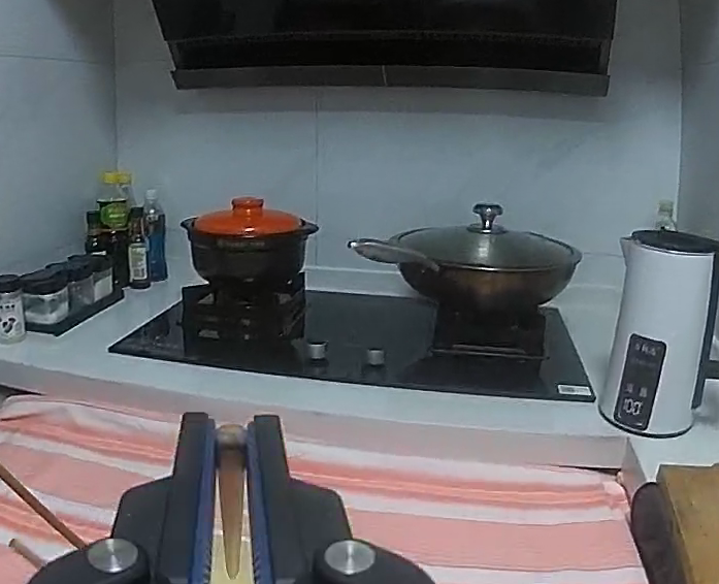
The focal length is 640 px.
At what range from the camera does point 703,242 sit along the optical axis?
0.713 metres

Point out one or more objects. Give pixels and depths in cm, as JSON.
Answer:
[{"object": "stove", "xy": [341, 344], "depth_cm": 105.0}, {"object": "white kettle", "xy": [666, 328], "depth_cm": 71.8}]

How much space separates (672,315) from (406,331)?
1.652 feet

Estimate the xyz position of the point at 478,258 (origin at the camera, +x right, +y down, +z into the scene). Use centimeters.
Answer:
(17.9, -4.8, 94.3)

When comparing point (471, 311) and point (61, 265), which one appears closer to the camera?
point (471, 311)

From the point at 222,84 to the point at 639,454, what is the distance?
3.519ft

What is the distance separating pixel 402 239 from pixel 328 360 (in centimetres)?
23.9

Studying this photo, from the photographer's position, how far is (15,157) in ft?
3.334

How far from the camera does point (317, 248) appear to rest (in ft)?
4.513

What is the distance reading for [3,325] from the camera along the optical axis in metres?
0.946

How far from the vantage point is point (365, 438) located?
804 millimetres

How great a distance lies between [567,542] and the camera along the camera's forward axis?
0.632 meters

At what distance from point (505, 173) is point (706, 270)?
2.052 ft

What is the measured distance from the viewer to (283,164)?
1.338 meters

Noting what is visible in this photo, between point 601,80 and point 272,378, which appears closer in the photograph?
point 272,378

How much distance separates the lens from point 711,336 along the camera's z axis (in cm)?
72.3

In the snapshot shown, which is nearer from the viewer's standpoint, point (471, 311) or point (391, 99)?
point (471, 311)

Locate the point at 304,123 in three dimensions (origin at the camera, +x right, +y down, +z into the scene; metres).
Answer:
(-0.110, -0.355, 1.308)
